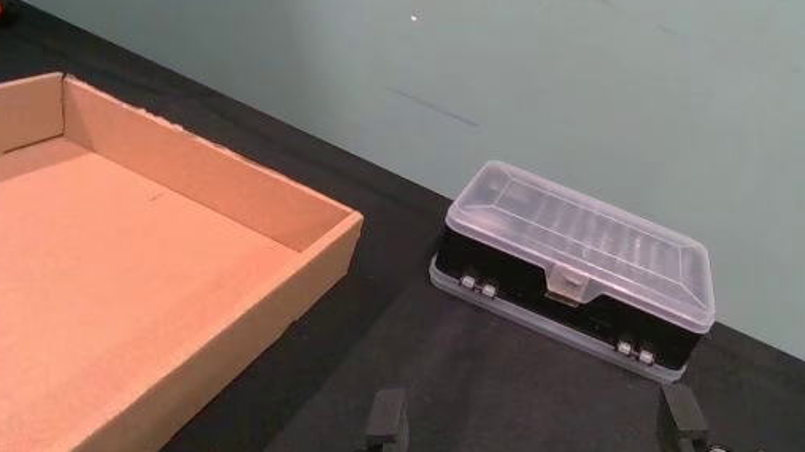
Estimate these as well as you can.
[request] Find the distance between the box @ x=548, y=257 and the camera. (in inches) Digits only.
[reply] 13.2
